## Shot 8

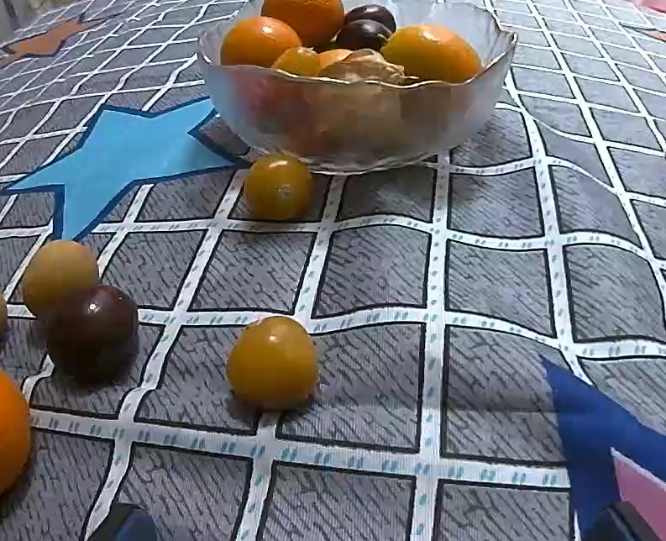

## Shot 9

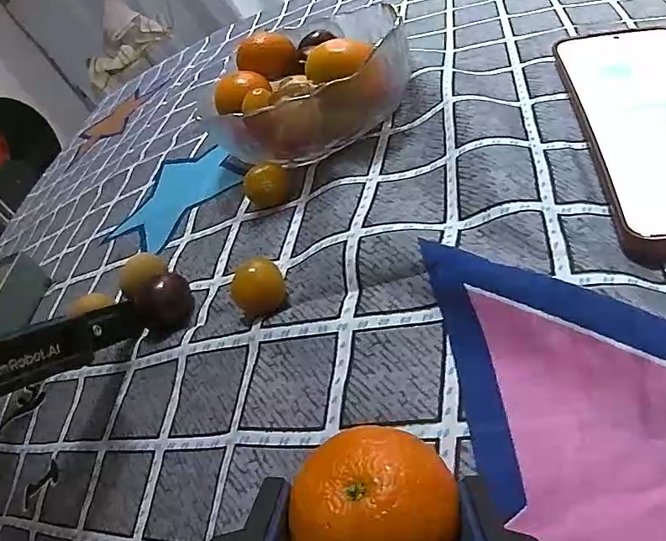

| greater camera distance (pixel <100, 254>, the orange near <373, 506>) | pixel <100, 254> |
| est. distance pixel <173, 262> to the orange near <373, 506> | 21.6 cm |
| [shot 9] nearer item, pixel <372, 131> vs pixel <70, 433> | pixel <70, 433> |
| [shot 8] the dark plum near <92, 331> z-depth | 12.9 cm |
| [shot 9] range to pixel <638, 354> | 12.6 cm |
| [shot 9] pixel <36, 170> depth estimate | 152.3 cm |
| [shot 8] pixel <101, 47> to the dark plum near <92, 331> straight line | 33.6 cm |
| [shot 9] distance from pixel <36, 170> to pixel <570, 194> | 175.9 cm |
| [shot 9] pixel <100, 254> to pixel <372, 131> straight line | 20.2 cm |
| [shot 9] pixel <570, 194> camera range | 18.1 cm |
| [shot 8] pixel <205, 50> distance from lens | 19.5 cm |
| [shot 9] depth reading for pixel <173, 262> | 27.8 cm |
